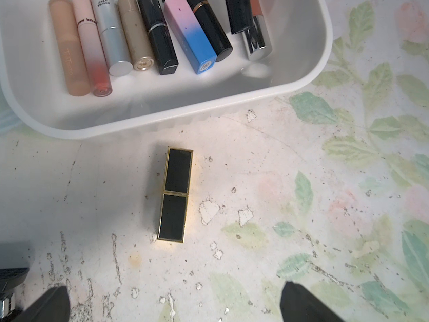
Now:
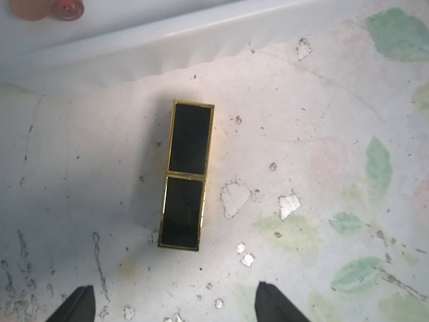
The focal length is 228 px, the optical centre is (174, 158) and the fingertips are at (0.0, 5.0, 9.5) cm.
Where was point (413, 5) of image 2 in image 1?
[318, 90]
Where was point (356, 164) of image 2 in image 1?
[289, 189]
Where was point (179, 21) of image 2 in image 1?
[170, 110]
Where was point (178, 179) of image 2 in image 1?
[170, 195]
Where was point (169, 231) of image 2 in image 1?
[164, 229]
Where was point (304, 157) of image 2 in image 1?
[254, 184]
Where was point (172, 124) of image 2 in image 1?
[167, 161]
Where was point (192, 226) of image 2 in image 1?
[179, 226]
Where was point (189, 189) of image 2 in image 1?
[177, 201]
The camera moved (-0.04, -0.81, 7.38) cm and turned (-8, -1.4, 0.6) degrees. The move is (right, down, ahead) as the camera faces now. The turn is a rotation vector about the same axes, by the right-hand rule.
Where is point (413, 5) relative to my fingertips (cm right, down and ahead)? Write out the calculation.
Same point in image 1: (318, 90)
Lens distortion: small
With the camera's turn undone = (318, 90) rotated by (8, 1.4, -0.6) degrees = (333, 50)
Parallax in x = 333 - 413 = -80 px
Pixels from centre = 333 - 174 = 159 px
Depth = (focal length * move right - pixels from centre * move ahead) / parallax = (228 * (-0.04) - 159 * 7.38) / (-80) = (-9.12 - 1173.42) / (-80) = -1182.54 / (-80) = 14.8 cm
Right of the camera: about 15.5 cm
Down from the camera: about -9.3 cm
From the fingertips = (right, down, depth) - fingertips = (15.5, -9.3, 14.8) - (0.0, 5.0, 9.5) = (15.5, -14.3, 5.3) cm
Between the fingers? no
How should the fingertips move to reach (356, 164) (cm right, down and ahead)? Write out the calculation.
Same point in image 1: (289, 189)
Lens distortion: small
With the camera's turn undone = (289, 189) rotated by (8, 1.4, -0.6) degrees = (295, 156)
Parallax in x = 295 - 356 = -61 px
Pixels from centre = 295 - 174 = 121 px
Depth = (focal length * move right - pixels from centre * move ahead) / parallax = (228 * (-0.04) - 121 * 7.38) / (-61) = (-9.12 - 892.98) / (-61) = -902.1 / (-61) = 14.8 cm
Right of the camera = (x - centre x) * depth / focal length = (356 - 174) * 14.8 / 228 = 11.8 cm
Down from the camera = (y - centre y) * depth / focal length = (164 - 158) * 14.8 / 228 = 0.4 cm
From the fingertips = (right, down, depth) - fingertips = (11.8, 0.4, 14.8) - (0.0, 5.0, 9.5) = (11.8, -4.6, 5.3) cm
Between the fingers? no
